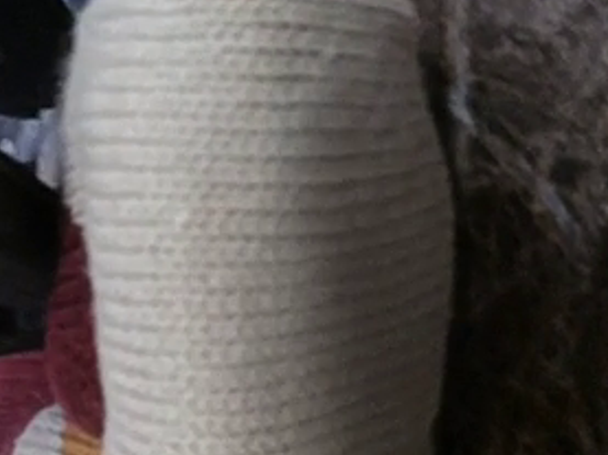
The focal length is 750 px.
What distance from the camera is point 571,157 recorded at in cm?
7.5

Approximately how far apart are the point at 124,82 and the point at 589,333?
0.05 metres

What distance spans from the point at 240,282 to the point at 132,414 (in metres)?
0.01

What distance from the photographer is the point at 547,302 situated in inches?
3.10

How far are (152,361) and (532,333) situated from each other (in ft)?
0.14

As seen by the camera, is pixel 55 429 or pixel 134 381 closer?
pixel 134 381

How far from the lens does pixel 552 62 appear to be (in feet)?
0.24

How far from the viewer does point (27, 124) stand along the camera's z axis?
0.12m

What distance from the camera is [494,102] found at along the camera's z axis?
0.08m

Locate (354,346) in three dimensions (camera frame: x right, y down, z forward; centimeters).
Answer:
(0.4, 1.0, 6.1)

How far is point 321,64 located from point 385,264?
0.058 ft

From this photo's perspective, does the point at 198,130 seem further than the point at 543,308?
No

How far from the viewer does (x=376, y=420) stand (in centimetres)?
6.3

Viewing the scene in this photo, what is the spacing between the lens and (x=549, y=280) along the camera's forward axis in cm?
7.8

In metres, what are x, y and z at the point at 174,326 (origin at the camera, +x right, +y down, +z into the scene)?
(-0.010, 0.008, 0.058)

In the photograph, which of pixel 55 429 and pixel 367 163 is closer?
pixel 367 163

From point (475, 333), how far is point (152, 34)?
0.05 m

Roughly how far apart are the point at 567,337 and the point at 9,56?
3.44 inches

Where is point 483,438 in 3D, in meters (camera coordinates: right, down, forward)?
(0.021, 0.025, 0.085)

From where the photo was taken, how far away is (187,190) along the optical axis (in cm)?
5.8

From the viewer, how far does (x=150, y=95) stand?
0.06 metres
